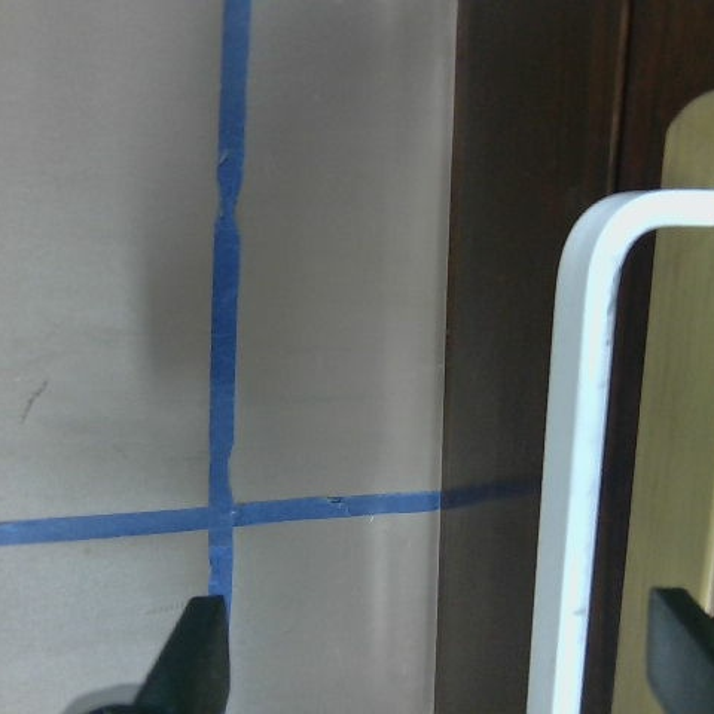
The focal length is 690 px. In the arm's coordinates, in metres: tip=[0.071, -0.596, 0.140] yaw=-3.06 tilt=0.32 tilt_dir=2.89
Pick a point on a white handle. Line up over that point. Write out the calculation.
White handle: at (604, 234)
Going straight down, the gripper lands at: (307, 429)
Error right in the image ~ 0.032 m
Error up in the image ~ 0.085 m
Image right, in the arm's axes = (cos(yaw), sin(yaw)) = (cos(-3.06), sin(-3.06)) = (-0.997, -0.082)
Image up, in the arm's axes = (-sin(yaw), cos(yaw)) = (0.082, -0.997)
Move = error right * image right + error up * image up = 0.032 * (-0.997, -0.082) + 0.085 * (0.082, -0.997) = (-0.025, -0.087) m
Goal = tip + move = (0.071, -0.596) + (-0.025, -0.087) = (0.046, -0.683) m
Distance to move = sqrt((-0.025)**2 + (-0.087)**2) = 0.091 m
Lined up before moving (within 0.02 m)? 0.091 >= 0.02, so no
